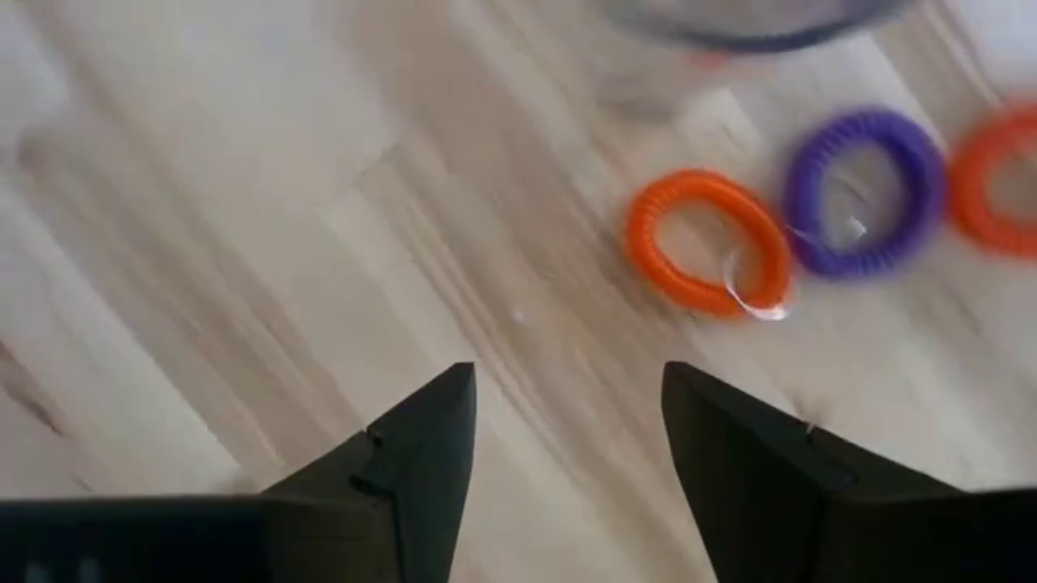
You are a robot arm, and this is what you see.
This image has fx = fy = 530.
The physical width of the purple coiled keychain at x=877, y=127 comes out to 5 cm.
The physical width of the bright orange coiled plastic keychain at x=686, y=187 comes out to 6 cm.
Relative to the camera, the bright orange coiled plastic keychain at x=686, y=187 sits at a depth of 17 cm.
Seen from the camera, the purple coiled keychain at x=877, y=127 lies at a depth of 16 cm.
